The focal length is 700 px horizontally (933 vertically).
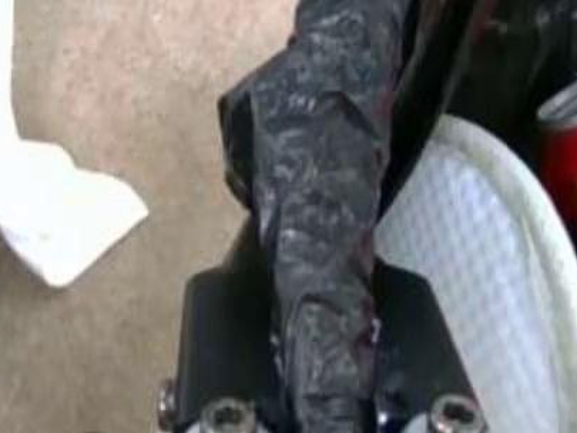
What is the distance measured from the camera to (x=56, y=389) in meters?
0.516

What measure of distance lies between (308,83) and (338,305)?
31mm

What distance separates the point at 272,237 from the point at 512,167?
0.201 feet

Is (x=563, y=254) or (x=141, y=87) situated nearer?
(x=563, y=254)

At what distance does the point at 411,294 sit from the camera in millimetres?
123

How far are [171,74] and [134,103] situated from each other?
1.96 inches

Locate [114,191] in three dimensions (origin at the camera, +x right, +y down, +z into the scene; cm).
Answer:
(-15.6, -1.7, 61.3)

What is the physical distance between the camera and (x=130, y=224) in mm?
605

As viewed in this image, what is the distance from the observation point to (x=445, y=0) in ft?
0.473

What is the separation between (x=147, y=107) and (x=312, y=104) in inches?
23.00

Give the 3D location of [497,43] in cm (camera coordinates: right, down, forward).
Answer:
(4.7, -3.0, 16.4)

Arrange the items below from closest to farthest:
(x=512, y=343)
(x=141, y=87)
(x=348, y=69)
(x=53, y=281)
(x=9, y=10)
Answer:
1. (x=348, y=69)
2. (x=512, y=343)
3. (x=9, y=10)
4. (x=53, y=281)
5. (x=141, y=87)

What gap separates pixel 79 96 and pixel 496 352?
0.590 meters

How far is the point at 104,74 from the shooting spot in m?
0.691

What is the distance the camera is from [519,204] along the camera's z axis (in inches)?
5.75

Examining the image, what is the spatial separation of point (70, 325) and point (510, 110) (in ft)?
1.457

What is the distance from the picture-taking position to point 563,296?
140 mm

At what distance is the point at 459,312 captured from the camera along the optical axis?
15.3cm

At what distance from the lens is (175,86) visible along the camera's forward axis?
2.310ft

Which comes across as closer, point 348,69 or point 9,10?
point 348,69

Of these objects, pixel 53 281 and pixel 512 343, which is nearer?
pixel 512 343

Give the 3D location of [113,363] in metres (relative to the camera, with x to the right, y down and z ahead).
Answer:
(-0.139, 0.087, 0.538)

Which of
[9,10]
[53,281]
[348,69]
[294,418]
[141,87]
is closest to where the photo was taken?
[294,418]
